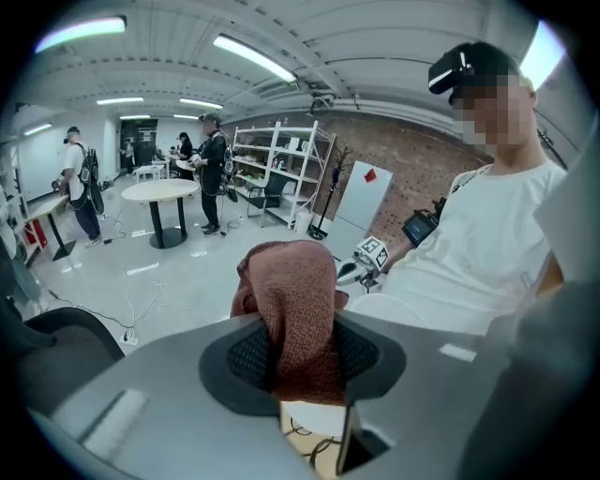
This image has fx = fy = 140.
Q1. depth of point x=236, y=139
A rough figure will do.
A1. 3.7 metres.

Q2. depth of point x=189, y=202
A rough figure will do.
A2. 2.8 metres.

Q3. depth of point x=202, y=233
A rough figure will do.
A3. 2.0 metres.

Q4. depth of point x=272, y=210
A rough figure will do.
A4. 3.2 metres.

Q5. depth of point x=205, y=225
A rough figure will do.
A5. 2.1 metres.

